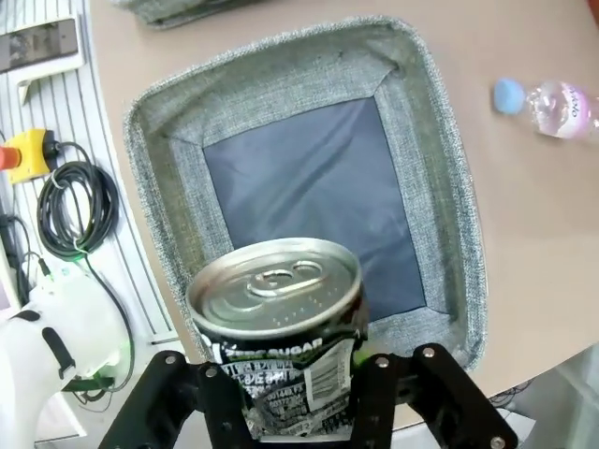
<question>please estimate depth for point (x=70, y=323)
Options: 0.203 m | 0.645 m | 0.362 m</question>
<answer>0.362 m</answer>
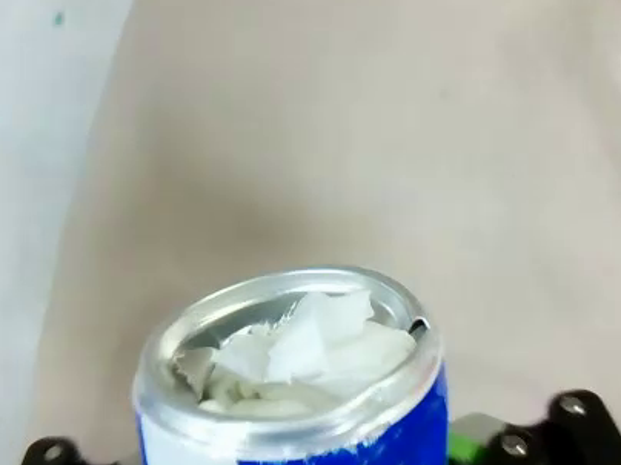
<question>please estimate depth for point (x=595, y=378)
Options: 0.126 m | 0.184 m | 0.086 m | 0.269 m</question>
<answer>0.269 m</answer>
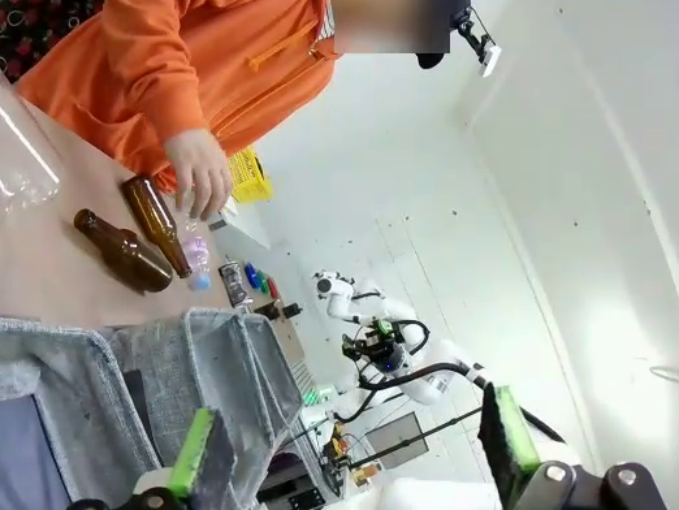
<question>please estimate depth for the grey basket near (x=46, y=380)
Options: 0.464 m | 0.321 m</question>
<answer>0.321 m</answer>
